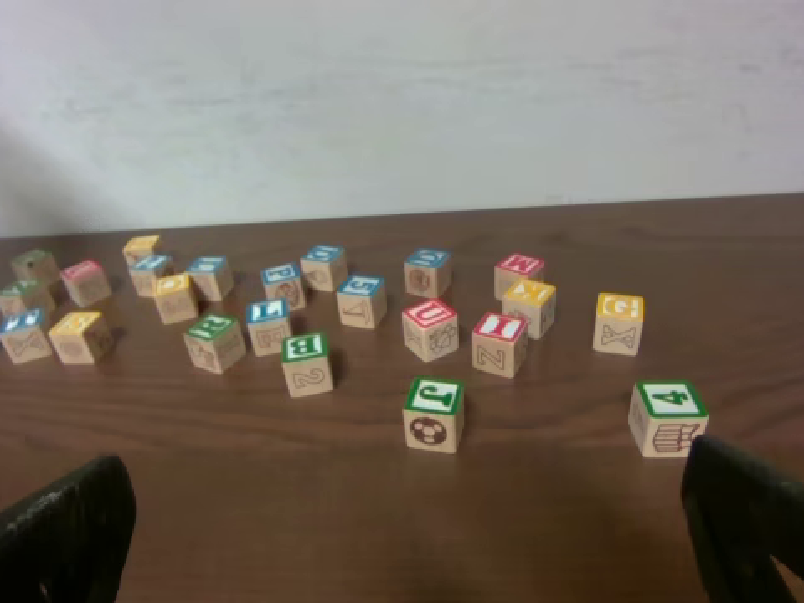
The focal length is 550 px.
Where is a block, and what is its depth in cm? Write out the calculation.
Pixel: (665, 416)
Edge pixels: (668, 381), (668, 456)
Apparent size = 456 - 381 = 75 px
Physical size ≈ 4.1 cm
Distance from the camera = focal length * physical size / apparent size = 550 * 4.1 / 75 = 30.1 cm
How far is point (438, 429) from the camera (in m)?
0.309
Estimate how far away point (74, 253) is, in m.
0.618
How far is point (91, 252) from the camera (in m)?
0.617
